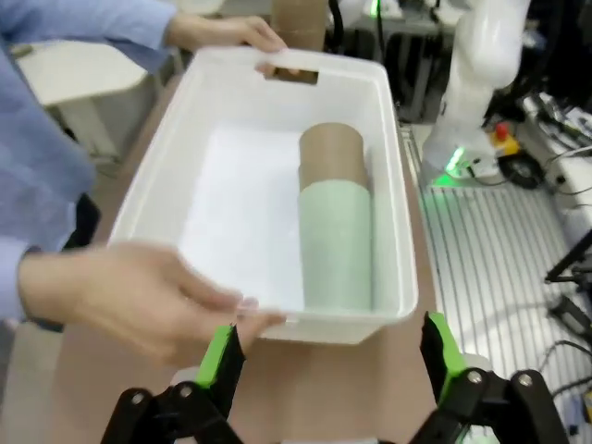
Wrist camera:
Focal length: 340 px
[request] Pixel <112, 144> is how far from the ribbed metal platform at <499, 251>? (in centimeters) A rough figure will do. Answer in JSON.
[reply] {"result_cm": 217}
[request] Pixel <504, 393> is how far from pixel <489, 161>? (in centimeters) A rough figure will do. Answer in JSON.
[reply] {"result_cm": 87}
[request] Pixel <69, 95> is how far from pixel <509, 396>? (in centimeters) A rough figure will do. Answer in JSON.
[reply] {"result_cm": 130}
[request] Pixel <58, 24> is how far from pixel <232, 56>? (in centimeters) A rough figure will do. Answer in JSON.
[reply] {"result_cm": 29}
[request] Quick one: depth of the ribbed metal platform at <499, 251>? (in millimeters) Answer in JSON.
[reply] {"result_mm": 688}
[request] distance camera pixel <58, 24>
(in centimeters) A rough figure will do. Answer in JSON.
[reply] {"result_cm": 35}
